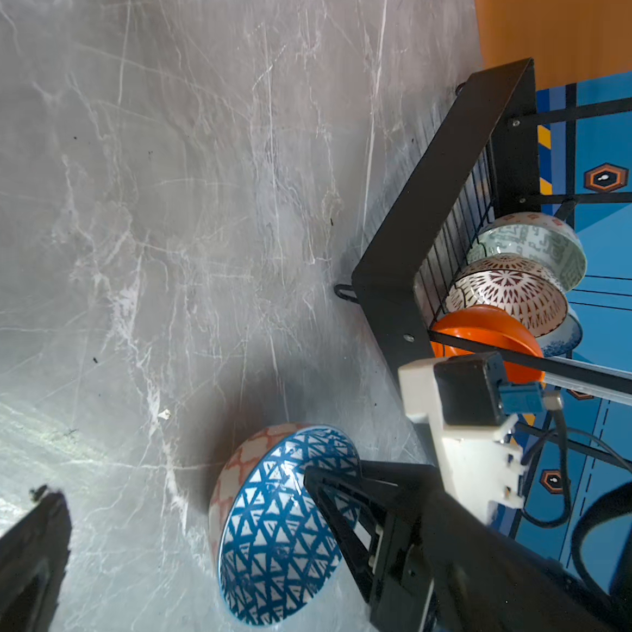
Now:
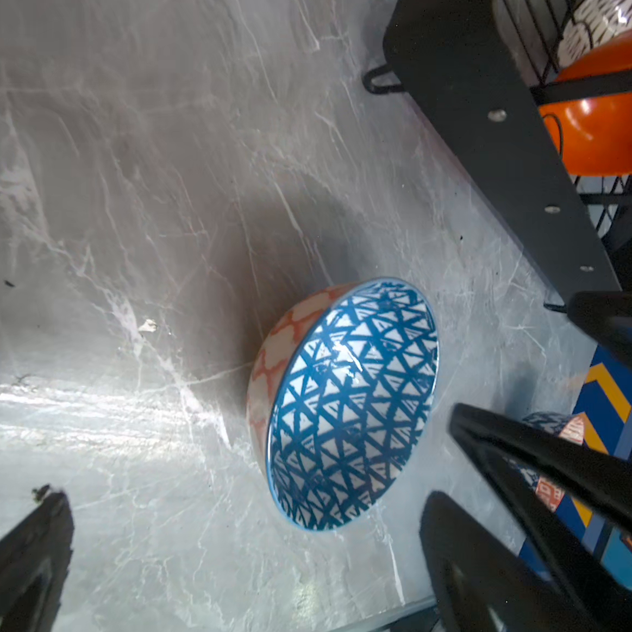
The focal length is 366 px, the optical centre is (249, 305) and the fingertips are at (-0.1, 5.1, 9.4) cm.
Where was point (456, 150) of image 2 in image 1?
[380, 344]
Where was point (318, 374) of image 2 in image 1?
[267, 491]
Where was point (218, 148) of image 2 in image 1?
[244, 306]
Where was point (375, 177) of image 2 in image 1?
[329, 348]
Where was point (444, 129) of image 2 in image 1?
[376, 330]
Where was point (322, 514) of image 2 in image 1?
[243, 608]
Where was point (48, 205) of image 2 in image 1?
[138, 315]
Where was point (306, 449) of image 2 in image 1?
[241, 553]
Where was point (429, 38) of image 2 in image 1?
[378, 286]
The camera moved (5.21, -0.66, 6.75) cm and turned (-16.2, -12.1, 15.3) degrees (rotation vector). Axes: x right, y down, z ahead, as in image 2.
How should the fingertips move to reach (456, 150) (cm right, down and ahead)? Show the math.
Same point in image 1: (380, 344)
Lens distortion: small, but non-square pixels can throw off triangulation
Depth ≈ 21.8 cm
Right of the camera ≈ 12.3 cm
Down from the camera ≈ -8.7 cm
From the fingertips = (right, down, depth) - fingertips = (12.3, -8.7, 21.8) - (-0.1, 5.1, 9.4) = (12.4, -13.8, 12.4) cm
Between the fingers? no
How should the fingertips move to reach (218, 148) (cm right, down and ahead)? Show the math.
Same point in image 1: (244, 306)
Lens distortion: small
Without the rotation = (244, 306) rotated by (16.2, 12.1, -15.3) degrees = (309, 190)
Shift in x = 309 - 218 = 91 px
Pixels from centre = 309 - 249 = 60 px
Depth = (focal length × move right - pixels from centre × move ahead) / shift = (366 × 5.21 - 60 × 6.75) / 91 = (1906.86 - 405) / 91 = 1501.86 / 91 = 16.5 cm
Right of the camera ≈ -1.4 cm
Down from the camera ≈ -6.7 cm
From the fingertips = (right, down, depth) - fingertips = (-1.4, -6.7, 16.5) - (-0.1, 5.1, 9.4) = (-1.3, -11.8, 7.1) cm
Between the fingers? no
